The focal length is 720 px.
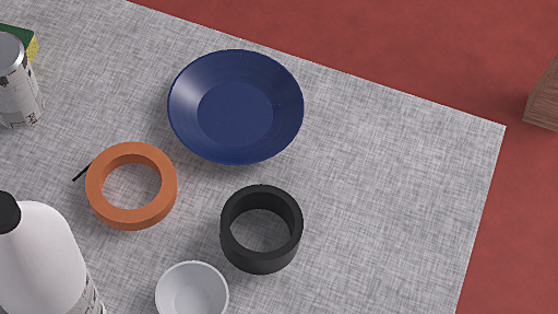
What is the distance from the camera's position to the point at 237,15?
6.815 feet

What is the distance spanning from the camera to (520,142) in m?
1.945

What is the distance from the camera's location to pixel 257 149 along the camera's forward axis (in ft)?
3.015

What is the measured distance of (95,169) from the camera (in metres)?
0.871

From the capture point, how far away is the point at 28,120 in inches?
35.65

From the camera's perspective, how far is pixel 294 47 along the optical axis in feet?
6.687

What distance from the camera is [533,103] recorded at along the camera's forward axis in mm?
1918

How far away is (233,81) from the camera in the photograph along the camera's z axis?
0.973 meters
